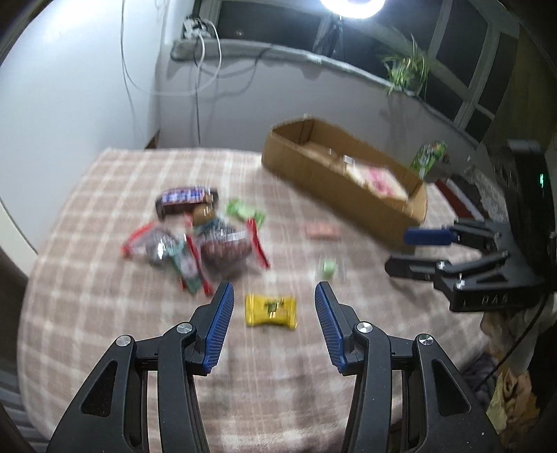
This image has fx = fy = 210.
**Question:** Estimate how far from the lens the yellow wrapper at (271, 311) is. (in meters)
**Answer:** approx. 0.177 meters

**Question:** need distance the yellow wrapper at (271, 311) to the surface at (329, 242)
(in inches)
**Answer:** approx. 4.8 inches

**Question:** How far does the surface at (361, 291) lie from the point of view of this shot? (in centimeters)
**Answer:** approx. 21.9 centimeters

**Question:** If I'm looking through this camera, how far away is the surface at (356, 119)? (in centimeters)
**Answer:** approx. 68.2 centimeters

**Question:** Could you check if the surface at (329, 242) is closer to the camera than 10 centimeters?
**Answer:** no

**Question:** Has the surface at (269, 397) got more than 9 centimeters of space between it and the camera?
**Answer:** yes

